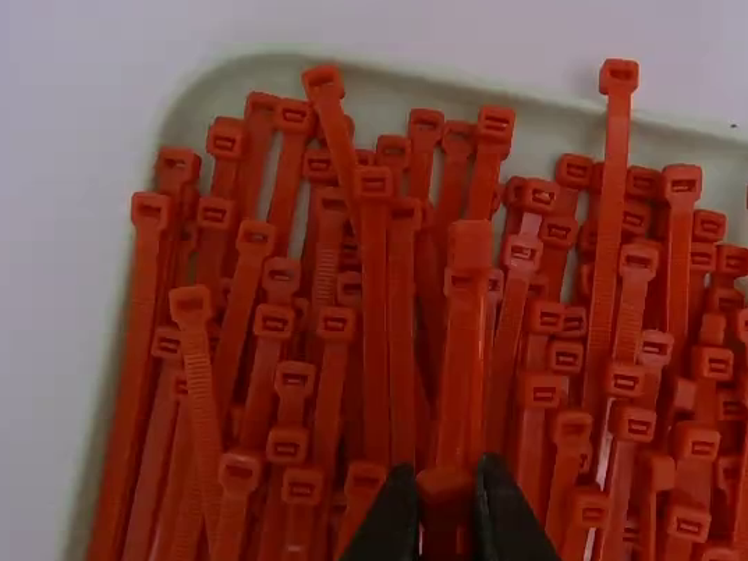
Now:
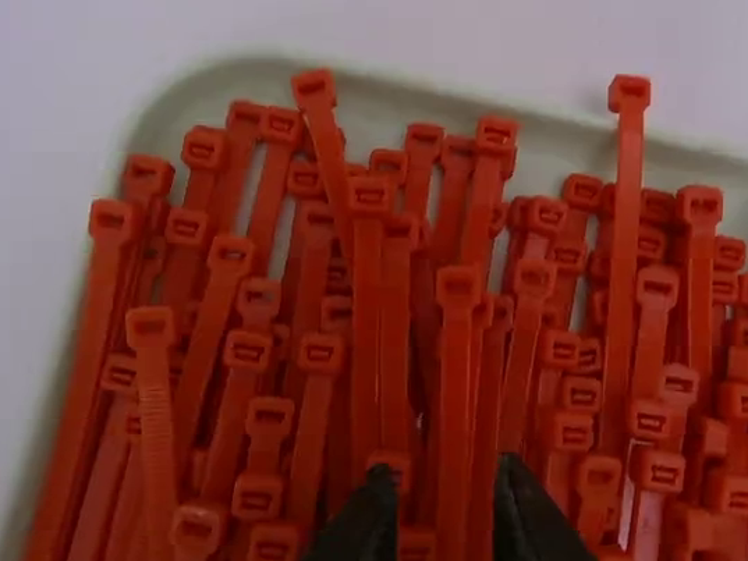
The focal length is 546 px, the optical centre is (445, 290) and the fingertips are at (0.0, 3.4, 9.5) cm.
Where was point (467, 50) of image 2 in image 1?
[467, 35]
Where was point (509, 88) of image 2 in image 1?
[507, 71]
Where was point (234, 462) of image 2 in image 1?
[267, 416]
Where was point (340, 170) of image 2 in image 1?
[349, 159]
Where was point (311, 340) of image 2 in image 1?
[327, 312]
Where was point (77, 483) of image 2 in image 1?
[138, 434]
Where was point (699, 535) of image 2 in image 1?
[663, 478]
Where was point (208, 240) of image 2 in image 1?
[234, 224]
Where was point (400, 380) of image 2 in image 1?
[405, 347]
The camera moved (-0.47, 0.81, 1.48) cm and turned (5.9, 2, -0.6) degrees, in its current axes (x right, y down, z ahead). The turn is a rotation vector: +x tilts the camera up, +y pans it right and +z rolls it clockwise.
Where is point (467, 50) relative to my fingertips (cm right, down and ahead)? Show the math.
Match in image 1: (467, 35)
Lens distortion: small
With the camera's turn undone = (467, 35) rotated by (-5.9, -2, 0.6) degrees = (450, 101)
Disparity in y = 101 - 50 = 51 px
Pixels from centre = 101 - 290 = -189 px
Depth = (focal length × move down - pixels from centre × move ahead) / disparity = (546 × 0.81 - (-189) × 1.48) / 51 = (442.26 - (-279.72)) / 51 = 721.98 / 51 = 14.2 cm
Right of the camera = (x - centre x) × depth / focal length = (467 - 445) × 14.2 / 546 = 0.6 cm
Down from the camera = (y - centre y) × depth / focal length = (50 - 290) × 14.2 / 546 = -6.2 cm
From the fingertips = (right, down, depth) - fingertips = (0.6, -6.2, 14.2) - (0.0, 3.4, 9.5) = (0.6, -9.6, 4.7) cm
Would the fingertips close on that exact spot? no
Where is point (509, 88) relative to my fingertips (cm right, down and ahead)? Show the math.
Match in image 1: (507, 71)
Lens distortion: small
With the camera's turn undone = (507, 71) rotated by (-5.9, -2, 0.6) degrees = (488, 135)
Disparity in y = 135 - 88 = 47 px
Pixels from centre = 135 - 290 = -155 px
Depth = (focal length × move down - pixels from centre × move ahead) / disparity = (546 × 0.81 - (-155) × 1.48) / 47 = (442.26 - (-229.4)) / 47 = 671.66 / 47 = 14.3 cm
Right of the camera = (x - centre x) × depth / focal length = (509 - 445) × 14.3 / 546 = 1.7 cm
Down from the camera = (y - centre y) × depth / focal length = (88 - 290) × 14.3 / 546 = -5.3 cm
From the fingertips = (right, down, depth) - fingertips = (1.7, -5.3, 14.3) - (0.0, 3.4, 9.5) = (1.7, -8.7, 4.8) cm
Would the fingertips close on that exact spot? no
